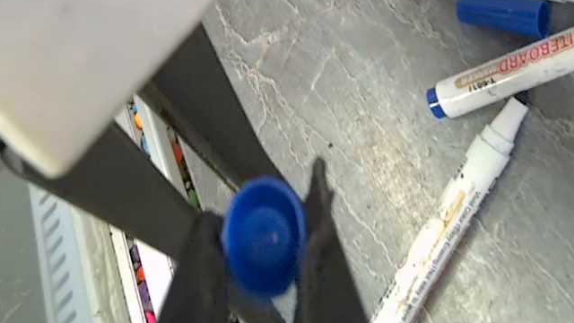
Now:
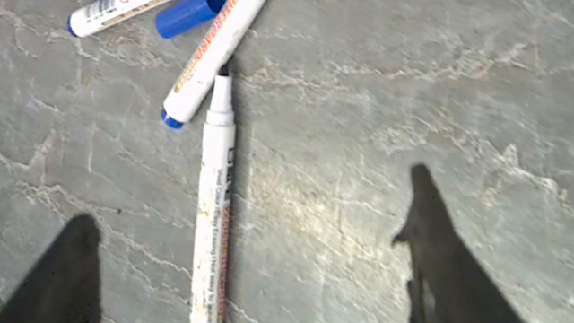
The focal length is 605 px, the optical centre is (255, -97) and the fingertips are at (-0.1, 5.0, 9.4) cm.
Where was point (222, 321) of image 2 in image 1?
out of view
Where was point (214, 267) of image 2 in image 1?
[430, 275]
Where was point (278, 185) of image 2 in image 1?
[537, 246]
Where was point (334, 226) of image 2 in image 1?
out of view
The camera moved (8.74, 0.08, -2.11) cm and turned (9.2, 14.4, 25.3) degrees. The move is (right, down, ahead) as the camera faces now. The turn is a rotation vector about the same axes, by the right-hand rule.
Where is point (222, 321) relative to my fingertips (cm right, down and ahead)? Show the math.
Match in image 1: out of view, so can't triangulate
Estimated depth ≈ 25.6 cm
Right of the camera ≈ -1.4 cm
Down from the camera ≈ 16.6 cm
From the fingertips = (right, down, depth) − fingertips = (-1.4, 16.6, 25.6) − (-0.1, 5.0, 9.4) = (-1.3, 11.6, 16.2) cm
If I closed now, would that point be between the fingertips? no
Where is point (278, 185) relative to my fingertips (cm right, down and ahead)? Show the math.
Match in image 1: (537, 246)
Lens distortion: small
With the camera's turn undone = (537, 246) rotated by (-9.2, -14.4, -25.3) degrees = (521, 213)
Parallax in x = 521 − 278 = 243 px
Pixels from centre = 521 − 255 = 266 px
Depth = (focal length × move right − pixels from centre × move ahead) / parallax = (605 × 8.74 − 266 × (-2.11)) / 243 = (5287.7 − (-561.26)) / 243 = 5848.96 / 243 = 24.1 cm
Right of the camera ≈ 0.9 cm
Down from the camera ≈ 10.5 cm
From the fingertips = (right, down, depth) − fingertips = (0.9, 10.5, 24.1) − (-0.1, 5.0, 9.4) = (1.0, 5.5, 14.7) cm
If I closed now, would that point be between the fingertips? no
